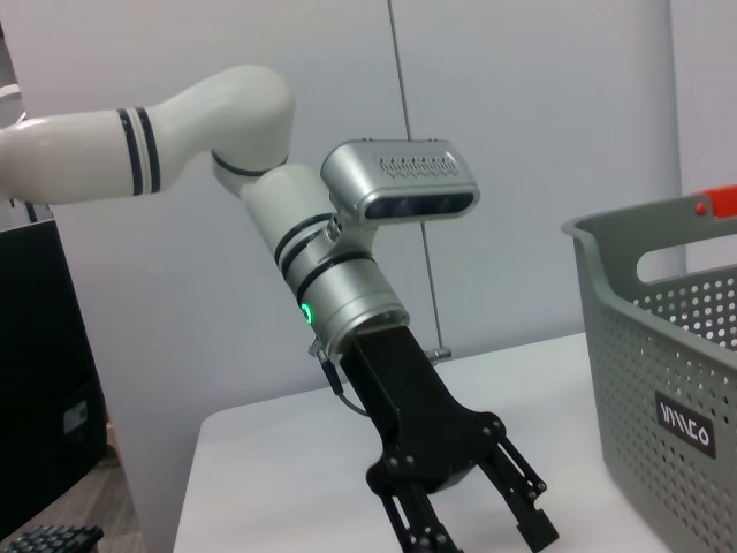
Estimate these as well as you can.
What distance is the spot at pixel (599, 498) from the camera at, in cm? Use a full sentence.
In this image, the depth of the spot at pixel (599, 498) is roughly 52.4 cm.
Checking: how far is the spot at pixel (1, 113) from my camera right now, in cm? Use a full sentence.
In this image, the depth of the spot at pixel (1, 113) is roughly 230.1 cm.
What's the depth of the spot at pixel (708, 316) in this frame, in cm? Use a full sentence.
The spot at pixel (708, 316) is at a depth of 57.3 cm.
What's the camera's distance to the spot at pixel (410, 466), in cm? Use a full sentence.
The distance between the camera and the spot at pixel (410, 466) comes out to 39.5 cm.
